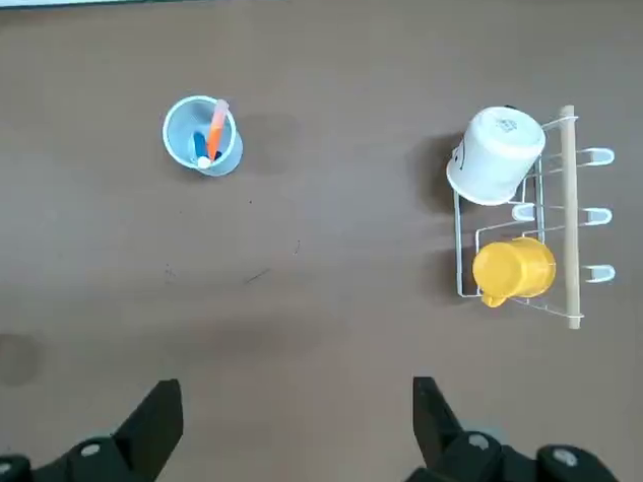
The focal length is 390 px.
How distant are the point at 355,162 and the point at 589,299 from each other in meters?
0.43

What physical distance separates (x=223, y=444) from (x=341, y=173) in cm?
45.1

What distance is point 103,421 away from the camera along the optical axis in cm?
58.6

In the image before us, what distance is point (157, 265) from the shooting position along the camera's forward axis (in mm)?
581

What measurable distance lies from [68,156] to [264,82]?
1.001 feet

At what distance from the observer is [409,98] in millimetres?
588

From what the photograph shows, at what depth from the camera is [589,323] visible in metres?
0.61

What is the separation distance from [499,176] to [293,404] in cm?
43.5

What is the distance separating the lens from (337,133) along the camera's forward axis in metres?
0.58

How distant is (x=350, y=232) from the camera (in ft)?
1.94

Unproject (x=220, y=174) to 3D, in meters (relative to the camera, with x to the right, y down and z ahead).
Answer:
(-0.145, -0.097, 0.568)

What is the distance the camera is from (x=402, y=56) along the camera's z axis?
0.58 meters

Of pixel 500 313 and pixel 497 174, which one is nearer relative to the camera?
pixel 497 174

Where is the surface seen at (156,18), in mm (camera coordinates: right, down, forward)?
(-238, -323, 567)

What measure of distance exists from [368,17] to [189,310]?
510mm

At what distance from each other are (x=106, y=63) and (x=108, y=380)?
46.6 centimetres

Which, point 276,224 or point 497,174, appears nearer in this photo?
point 497,174

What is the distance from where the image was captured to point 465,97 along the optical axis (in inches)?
23.27

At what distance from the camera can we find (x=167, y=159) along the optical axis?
575mm

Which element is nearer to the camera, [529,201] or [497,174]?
[497,174]

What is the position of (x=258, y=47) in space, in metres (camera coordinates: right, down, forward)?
(-0.092, -0.285, 0.575)
